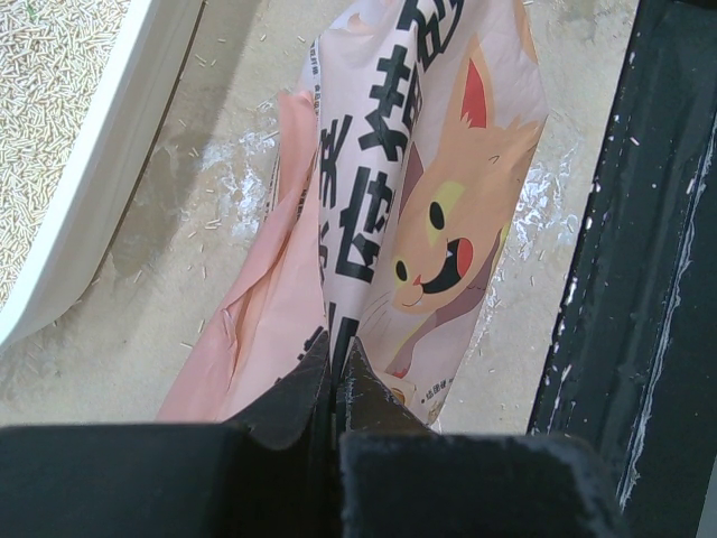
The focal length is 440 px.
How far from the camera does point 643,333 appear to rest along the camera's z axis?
0.267 meters

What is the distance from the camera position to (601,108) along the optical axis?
28.1cm

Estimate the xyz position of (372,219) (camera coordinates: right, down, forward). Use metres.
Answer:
(0.002, -0.015, 0.122)

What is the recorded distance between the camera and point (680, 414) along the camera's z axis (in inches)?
10.30

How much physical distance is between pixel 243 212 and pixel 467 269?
0.497 feet

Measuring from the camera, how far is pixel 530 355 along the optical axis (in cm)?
27.0

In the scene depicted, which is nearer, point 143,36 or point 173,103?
point 143,36

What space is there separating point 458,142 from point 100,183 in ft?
0.548

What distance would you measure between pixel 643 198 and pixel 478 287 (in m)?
0.156

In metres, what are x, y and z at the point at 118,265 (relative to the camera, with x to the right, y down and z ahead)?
(-0.152, -0.005, 0.267)

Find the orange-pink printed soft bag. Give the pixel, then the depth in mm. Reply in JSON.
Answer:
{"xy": [438, 168], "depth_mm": 153}

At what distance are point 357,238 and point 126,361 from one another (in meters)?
0.212

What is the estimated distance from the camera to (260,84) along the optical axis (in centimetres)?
27.6

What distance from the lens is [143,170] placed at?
0.271 metres

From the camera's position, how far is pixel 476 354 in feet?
0.882

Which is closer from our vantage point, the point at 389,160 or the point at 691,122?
the point at 389,160

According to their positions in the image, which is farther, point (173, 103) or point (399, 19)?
point (173, 103)

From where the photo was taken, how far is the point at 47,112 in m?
0.262
